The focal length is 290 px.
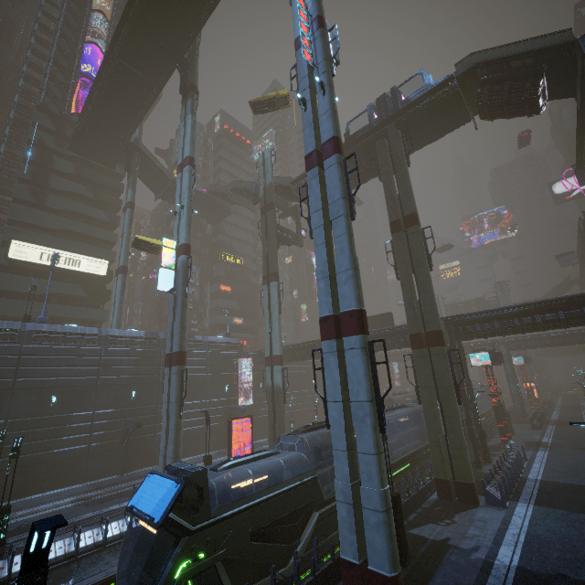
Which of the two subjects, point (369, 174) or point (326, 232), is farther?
point (369, 174)

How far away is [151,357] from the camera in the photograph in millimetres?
32906

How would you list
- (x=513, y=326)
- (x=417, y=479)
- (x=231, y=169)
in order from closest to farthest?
(x=417, y=479)
(x=513, y=326)
(x=231, y=169)

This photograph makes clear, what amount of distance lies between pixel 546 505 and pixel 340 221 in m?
19.6

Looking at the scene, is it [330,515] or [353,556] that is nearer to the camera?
[353,556]

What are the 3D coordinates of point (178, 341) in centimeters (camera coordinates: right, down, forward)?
(-869, 373, 2233)

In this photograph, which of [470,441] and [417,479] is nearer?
[417,479]

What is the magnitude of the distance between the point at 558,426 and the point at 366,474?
1657 inches

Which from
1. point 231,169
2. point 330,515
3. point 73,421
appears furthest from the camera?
point 231,169

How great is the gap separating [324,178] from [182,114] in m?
23.2

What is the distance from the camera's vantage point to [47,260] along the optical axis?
3716cm

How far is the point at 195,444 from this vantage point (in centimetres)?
3412

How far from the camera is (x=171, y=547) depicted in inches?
352

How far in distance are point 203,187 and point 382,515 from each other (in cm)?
6207

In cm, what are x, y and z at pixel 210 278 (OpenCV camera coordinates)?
(-1564, -271, 5591)

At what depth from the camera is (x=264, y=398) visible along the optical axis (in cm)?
4291

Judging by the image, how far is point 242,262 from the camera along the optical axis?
58875 millimetres

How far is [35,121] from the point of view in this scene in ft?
132

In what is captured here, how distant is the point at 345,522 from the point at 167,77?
43.7m

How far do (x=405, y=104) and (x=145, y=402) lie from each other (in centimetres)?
3900

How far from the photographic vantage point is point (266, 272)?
33.3 metres

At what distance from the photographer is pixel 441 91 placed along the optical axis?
2427 centimetres

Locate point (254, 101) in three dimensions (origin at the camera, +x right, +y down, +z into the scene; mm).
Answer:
(-4002, -20203, 30859)
